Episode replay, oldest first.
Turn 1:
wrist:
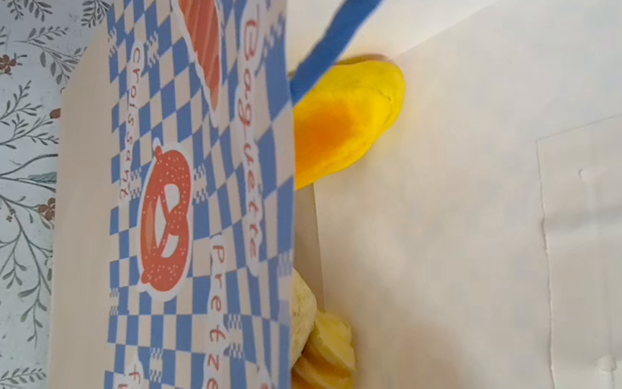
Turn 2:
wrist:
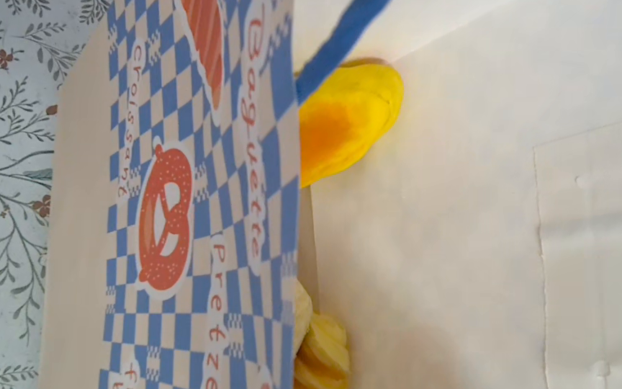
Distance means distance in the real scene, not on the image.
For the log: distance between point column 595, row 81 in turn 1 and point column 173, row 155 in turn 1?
about 18 cm
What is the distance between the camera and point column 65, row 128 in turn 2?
about 30 cm
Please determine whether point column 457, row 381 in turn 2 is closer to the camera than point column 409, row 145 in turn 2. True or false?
true
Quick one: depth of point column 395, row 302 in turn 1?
about 28 cm
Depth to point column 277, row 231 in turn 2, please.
about 9 cm
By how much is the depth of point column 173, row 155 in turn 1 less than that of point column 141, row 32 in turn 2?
4 cm
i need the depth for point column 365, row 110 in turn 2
about 28 cm
